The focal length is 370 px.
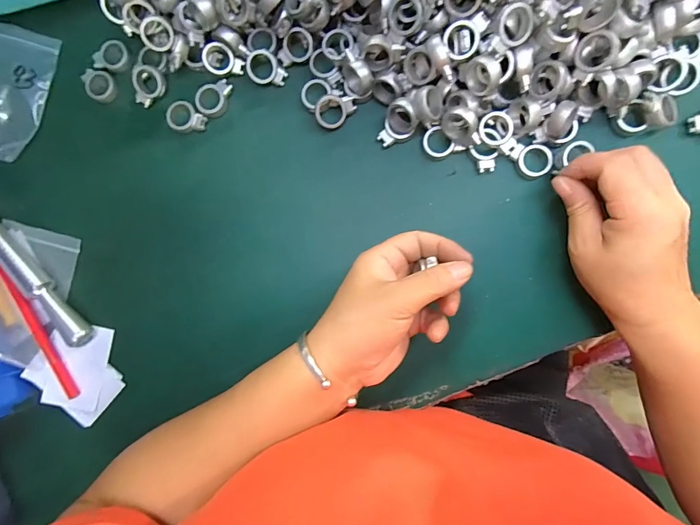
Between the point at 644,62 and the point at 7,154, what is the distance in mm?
537

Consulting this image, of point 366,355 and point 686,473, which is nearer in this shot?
point 366,355

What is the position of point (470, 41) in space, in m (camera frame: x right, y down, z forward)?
(0.087, -0.161, 0.270)

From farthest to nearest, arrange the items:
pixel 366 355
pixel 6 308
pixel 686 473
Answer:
pixel 6 308
pixel 686 473
pixel 366 355

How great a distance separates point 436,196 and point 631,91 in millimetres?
153

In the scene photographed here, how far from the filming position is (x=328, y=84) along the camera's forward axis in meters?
0.315

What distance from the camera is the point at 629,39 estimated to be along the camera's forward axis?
0.862 feet

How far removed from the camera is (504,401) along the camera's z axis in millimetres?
351

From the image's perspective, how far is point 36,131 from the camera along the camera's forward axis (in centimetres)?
34.5

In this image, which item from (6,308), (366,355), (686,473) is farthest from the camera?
(6,308)

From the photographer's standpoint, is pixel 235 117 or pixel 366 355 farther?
pixel 235 117

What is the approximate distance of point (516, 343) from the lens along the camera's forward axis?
0.300m

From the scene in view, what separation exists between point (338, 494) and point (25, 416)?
1.224ft

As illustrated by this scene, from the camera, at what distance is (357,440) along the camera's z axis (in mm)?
229

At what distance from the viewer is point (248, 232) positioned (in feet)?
1.135

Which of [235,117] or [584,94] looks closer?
[584,94]

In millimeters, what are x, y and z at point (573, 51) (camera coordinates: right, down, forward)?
(162, -153, 269)

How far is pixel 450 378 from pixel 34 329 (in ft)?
1.215

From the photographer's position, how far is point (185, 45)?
0.317m

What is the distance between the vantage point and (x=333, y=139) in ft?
1.052

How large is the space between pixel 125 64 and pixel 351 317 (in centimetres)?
31.4

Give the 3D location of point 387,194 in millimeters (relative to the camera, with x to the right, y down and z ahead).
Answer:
(32, -59, 322)

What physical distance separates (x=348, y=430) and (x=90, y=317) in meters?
0.263
